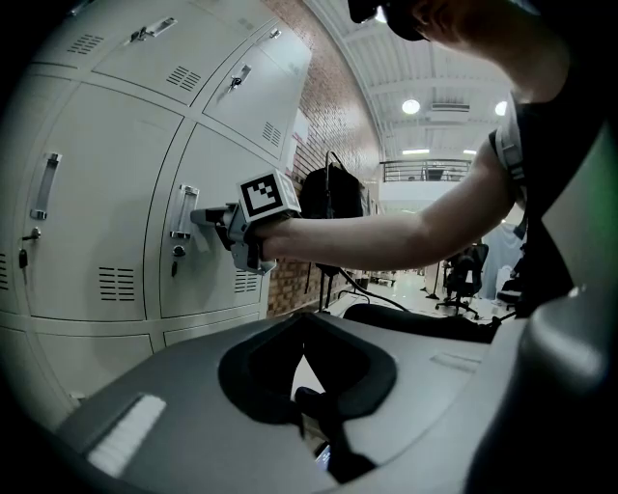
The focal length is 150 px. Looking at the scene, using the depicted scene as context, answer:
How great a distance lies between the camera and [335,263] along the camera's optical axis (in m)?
0.20

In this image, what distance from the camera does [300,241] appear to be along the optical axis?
0.19 metres

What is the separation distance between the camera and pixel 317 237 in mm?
190

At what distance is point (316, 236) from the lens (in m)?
0.19

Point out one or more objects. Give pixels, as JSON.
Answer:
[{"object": "handle", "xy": [184, 215]}]

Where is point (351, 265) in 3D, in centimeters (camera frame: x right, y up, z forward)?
(6.0, -2.8, 20.0)

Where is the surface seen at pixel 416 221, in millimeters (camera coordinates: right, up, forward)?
(147, 34, 173)

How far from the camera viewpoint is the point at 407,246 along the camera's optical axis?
6.75 inches

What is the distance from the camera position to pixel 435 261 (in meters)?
0.17

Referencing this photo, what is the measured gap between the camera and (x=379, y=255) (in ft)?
0.60

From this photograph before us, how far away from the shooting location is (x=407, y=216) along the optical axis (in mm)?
181
